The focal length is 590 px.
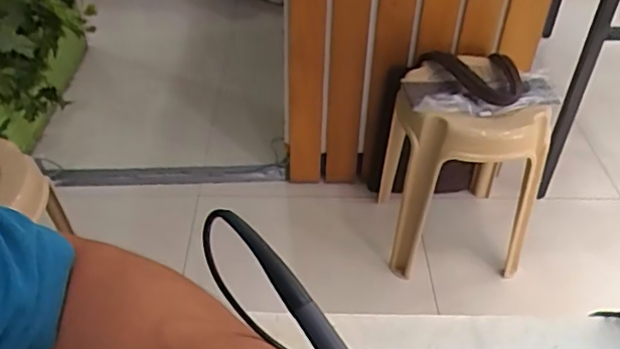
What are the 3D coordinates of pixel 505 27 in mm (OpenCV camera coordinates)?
(436, -327, 1300)

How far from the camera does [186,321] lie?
1.182 feet

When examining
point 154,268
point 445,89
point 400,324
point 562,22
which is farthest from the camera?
point 562,22

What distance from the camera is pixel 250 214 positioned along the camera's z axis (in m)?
1.789

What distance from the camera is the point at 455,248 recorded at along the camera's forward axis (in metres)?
1.526

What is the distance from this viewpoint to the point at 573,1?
2061 millimetres

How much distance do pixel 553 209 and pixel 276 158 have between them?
865 millimetres

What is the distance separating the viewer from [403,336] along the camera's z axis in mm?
464

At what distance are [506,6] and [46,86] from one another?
1448 millimetres

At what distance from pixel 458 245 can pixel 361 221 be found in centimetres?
26.7

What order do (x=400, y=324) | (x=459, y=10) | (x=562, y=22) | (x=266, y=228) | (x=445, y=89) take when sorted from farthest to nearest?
(x=562, y=22) > (x=266, y=228) > (x=445, y=89) > (x=459, y=10) > (x=400, y=324)

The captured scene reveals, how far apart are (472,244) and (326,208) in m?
0.417

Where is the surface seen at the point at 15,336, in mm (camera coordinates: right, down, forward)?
(-174, 96, 350)

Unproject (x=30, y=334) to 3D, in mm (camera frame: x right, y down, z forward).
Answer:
(-171, 98, 362)

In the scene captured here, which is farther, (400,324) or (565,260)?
(565,260)

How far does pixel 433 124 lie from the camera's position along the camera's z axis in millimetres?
1186

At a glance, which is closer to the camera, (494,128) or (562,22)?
(494,128)

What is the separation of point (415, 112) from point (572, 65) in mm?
350

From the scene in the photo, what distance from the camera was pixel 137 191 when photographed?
188.4cm

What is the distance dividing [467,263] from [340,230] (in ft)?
1.145

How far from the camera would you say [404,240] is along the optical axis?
140.2 centimetres

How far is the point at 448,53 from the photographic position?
1.356 m

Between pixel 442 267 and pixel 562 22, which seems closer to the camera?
pixel 442 267
